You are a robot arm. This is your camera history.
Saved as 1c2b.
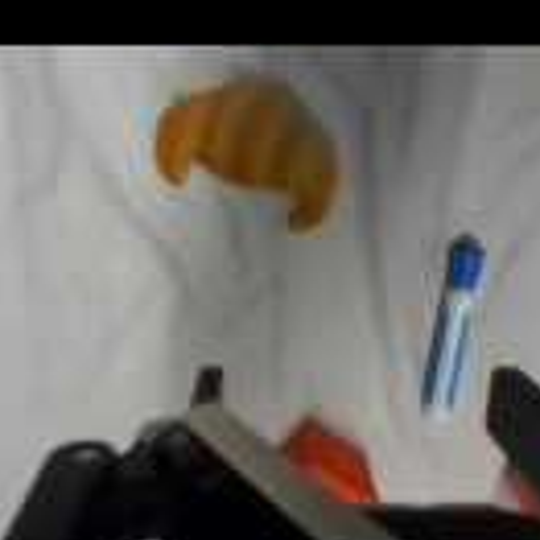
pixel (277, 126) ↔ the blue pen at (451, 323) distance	16.9 centimetres
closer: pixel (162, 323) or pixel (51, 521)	pixel (51, 521)
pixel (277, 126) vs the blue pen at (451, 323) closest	pixel (277, 126)
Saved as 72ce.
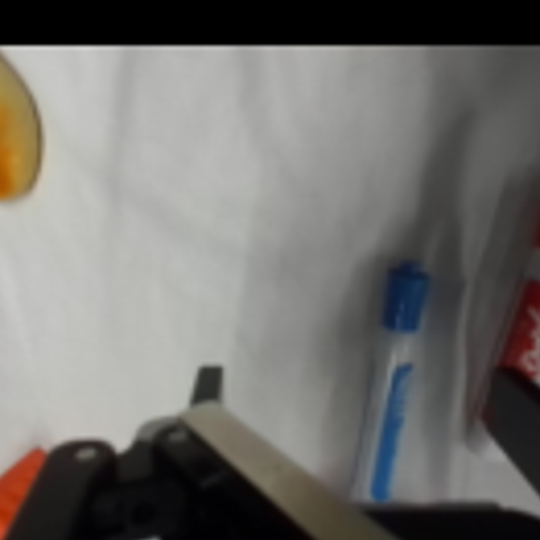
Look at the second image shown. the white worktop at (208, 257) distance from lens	23.6 centimetres
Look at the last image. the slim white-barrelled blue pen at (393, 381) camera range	22.2 centimetres
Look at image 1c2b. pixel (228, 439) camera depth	9.8 centimetres
